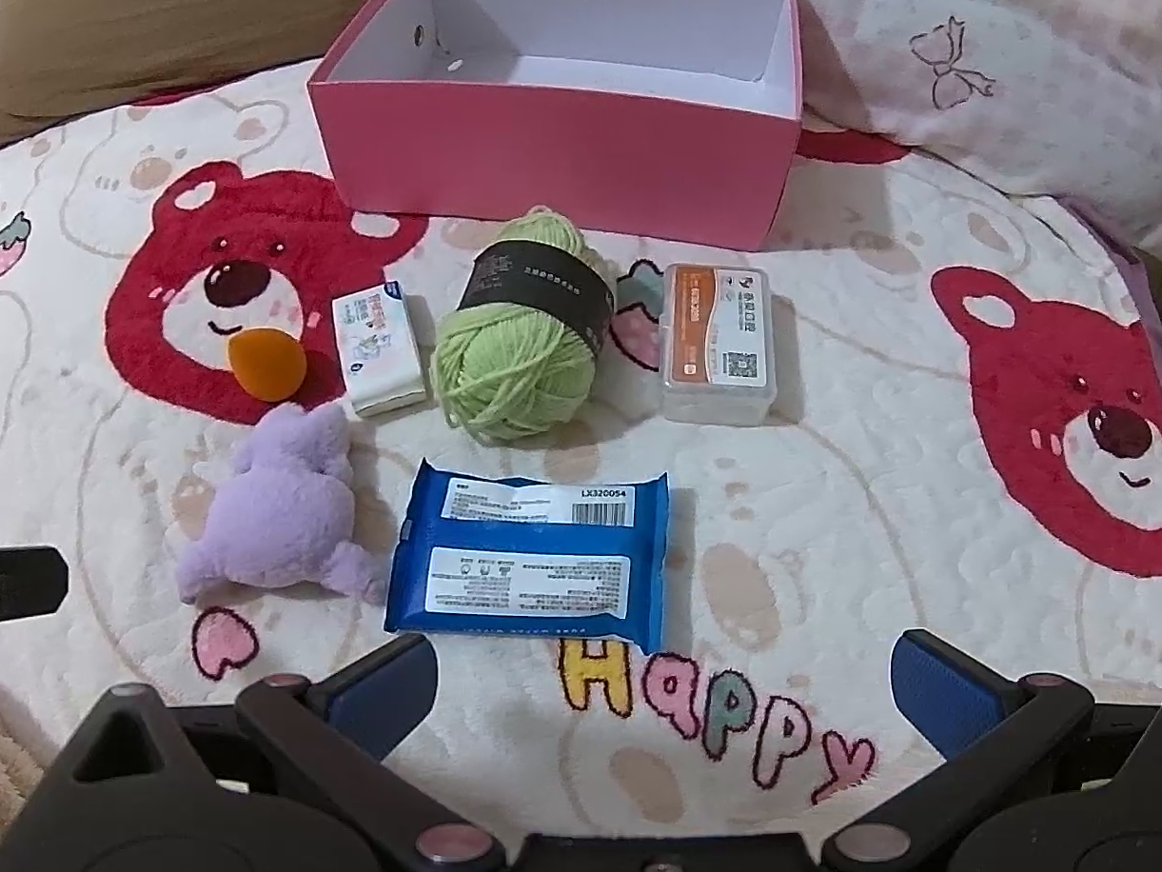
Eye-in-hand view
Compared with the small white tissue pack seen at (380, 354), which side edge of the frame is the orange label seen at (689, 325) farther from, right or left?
left
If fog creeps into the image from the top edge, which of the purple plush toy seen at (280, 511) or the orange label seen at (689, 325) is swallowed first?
the orange label
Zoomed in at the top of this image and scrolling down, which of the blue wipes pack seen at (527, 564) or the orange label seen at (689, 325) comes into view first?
the orange label
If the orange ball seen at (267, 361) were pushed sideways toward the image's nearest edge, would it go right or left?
left
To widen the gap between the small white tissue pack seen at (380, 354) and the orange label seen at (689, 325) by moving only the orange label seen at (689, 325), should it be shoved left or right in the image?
right
